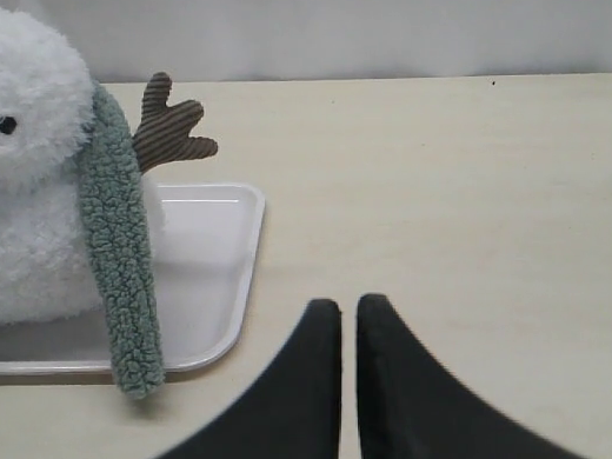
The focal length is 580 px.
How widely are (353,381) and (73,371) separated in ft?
0.532

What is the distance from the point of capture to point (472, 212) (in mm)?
461

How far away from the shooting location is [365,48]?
2.225ft

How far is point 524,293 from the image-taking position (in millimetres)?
384

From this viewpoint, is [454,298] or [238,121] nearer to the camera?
[454,298]

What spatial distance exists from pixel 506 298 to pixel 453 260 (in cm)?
4.8

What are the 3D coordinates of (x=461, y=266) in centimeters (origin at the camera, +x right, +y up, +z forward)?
(11.0, -2.6, 40.9)

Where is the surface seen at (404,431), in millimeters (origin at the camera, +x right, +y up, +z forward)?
(11, -23, 68)

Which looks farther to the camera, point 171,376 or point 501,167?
point 501,167

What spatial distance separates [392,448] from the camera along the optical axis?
0.065m

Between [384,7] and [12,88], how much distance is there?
0.466 meters

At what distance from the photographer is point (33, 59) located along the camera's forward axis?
0.297m

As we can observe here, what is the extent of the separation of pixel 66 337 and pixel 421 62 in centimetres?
50.1

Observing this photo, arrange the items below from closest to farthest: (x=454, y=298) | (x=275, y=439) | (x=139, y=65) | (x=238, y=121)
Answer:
(x=275, y=439) → (x=454, y=298) → (x=238, y=121) → (x=139, y=65)

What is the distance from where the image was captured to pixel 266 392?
0.262 feet

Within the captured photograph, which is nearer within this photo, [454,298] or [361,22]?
[454,298]

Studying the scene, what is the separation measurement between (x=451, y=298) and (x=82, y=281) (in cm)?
22.8

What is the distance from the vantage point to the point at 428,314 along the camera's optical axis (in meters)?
0.373

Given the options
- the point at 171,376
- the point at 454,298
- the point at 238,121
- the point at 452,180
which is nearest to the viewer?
the point at 171,376

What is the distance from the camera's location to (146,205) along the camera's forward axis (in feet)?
1.147

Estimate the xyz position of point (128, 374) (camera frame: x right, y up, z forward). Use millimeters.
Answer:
(-93, -76, 314)

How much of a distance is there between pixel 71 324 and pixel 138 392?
0.303 ft

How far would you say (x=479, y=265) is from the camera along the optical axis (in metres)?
0.409
